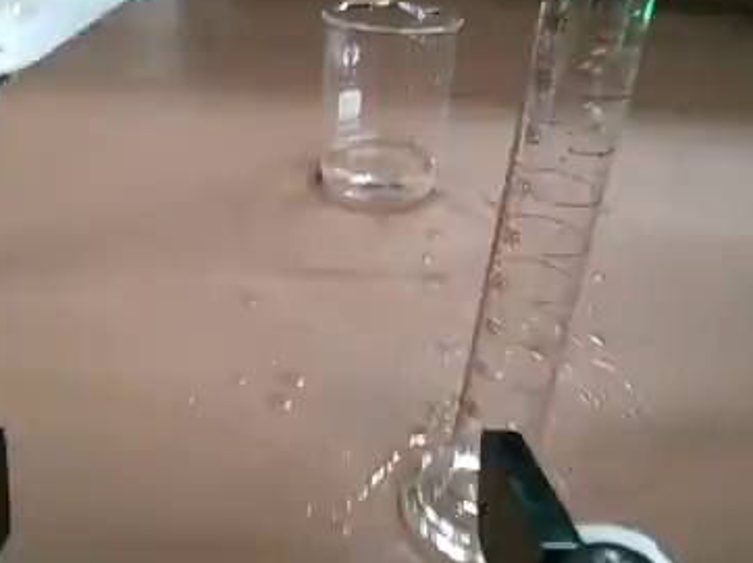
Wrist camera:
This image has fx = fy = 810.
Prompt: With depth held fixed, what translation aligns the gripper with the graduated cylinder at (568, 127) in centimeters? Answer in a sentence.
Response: Jog 8.1 cm to the right and 5.7 cm up.

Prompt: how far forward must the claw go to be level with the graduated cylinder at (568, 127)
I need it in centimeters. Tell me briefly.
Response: Roughly 6.9 cm.

